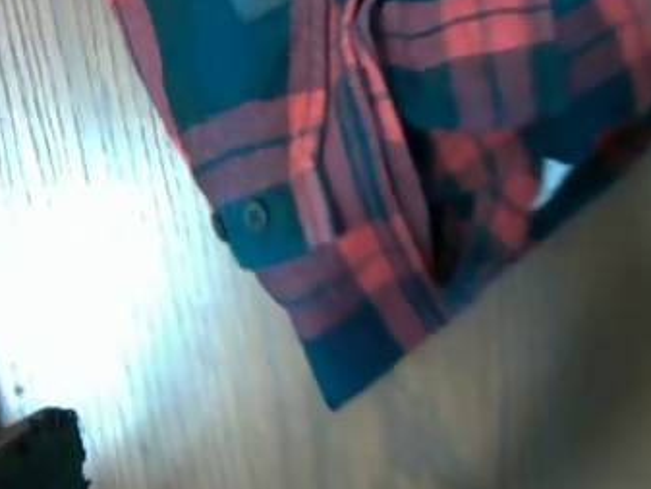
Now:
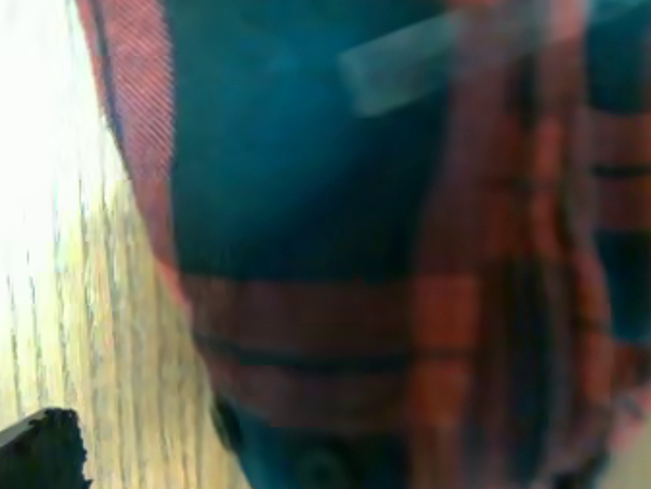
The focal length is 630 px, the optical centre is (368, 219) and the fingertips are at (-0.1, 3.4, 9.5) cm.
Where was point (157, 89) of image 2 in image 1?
[150, 43]
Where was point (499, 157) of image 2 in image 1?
[324, 27]
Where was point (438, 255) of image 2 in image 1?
[296, 84]
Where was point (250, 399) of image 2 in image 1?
[216, 190]
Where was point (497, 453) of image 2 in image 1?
[340, 177]
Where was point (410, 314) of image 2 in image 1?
[282, 114]
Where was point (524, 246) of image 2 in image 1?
[344, 71]
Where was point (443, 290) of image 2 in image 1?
[299, 99]
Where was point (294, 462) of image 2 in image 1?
[242, 217]
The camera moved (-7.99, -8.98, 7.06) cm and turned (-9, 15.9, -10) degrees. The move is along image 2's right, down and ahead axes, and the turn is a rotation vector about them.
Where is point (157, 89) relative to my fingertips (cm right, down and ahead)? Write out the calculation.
Match in image 1: (150, 43)
Lens distortion: small
Corrected for the turn = (150, 43) rotated by (9, -15.9, 10) degrees = (-43, -168)
Disparity in y = -168 − 89 = -257 px
Pixels from centre = -168 − 219 = -387 px
Depth = (focal length × move down − pixels from centre × move ahead) / disparity = (630 × (-8.98) − (-387) × 7.06) / (-257) = (-5657.4 − (-2732.22)) / (-257) = -2925.18 / (-257) = 11.4 cm
Right of the camera = (x − centre x) × depth / focal length = (157 − 368) × 11.4 / 630 = -3.8 cm
Down from the camera = (y − centre y) × depth / focal length = (89 − 219) × 11.4 / 630 = -2.4 cm
Offset = (right, down, depth) − fingertips = (-3.8, -2.4, 11.4) − (-0.1, 3.4, 9.5) = (-3.7, -5.8, 1.9) cm
Between the fingers? no
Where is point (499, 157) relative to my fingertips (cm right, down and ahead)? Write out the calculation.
Match in image 1: (324, 27)
Lens distortion: small
Corrected for the turn = (324, 27) rotated by (9, -15.9, 10) degrees = (180, -124)
Disparity in x = 180 − 499 = -319 px
Pixels from centre = 180 − 368 = -188 px
Depth = (focal length × move right − pixels from centre × move ahead) / disparity = (630 × (-7.99) − (-188) × 7.06) / (-319) = (-5033.7 − (-1327.28)) / (-319) = -3706.42 / (-319) = 11.6 cm
Right of the camera = (x − centre x) × depth / focal length = (499 − 368) × 11.6 / 630 = 2.4 cm
Down from the camera = (y − centre y) × depth / focal length = (157 − 219) × 11.6 / 630 = -1.1 cm
Offset = (right, down, depth) − fingertips = (2.4, -1.1, 11.6) − (-0.1, 3.4, 9.5) = (2.5, -4.5, 2.1) cm
Between the fingers? no
